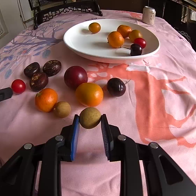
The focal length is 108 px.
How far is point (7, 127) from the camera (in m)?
0.140
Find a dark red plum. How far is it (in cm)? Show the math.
Position in the image: (75, 76)
Edges: (65, 83), (85, 70)
Size in pixels = sqrt((85 - 65)^2 + (83 - 70)^2) = 24 px
True size: about 3.9 cm
Distance from the camera = focal length * true size / size in pixels = 108 * 3.9 / 24 = 17.6 cm
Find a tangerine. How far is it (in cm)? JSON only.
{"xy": [46, 99], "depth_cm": 14.1}
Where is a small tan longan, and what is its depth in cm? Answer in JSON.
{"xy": [89, 117], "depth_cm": 11.1}
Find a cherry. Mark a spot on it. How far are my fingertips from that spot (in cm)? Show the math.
Where the fingertips would meet: pixel (91, 120), depth: about 12.9 cm
Cherry: pixel (116, 87), depth: about 15.3 cm
Forward = object depth - fingertip depth = 15.3 - 12.9 = 2.4 cm
Right of the fingertips: about 3.6 cm
Down from the fingertips: about -4.1 cm
Total distance = sqrt(forward^2 + right^2 + down^2) = sqrt(2.4^2 + 3.6^2 + (-4.1)^2) = 6.0 cm
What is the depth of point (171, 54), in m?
0.224
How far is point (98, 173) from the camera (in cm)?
9.6
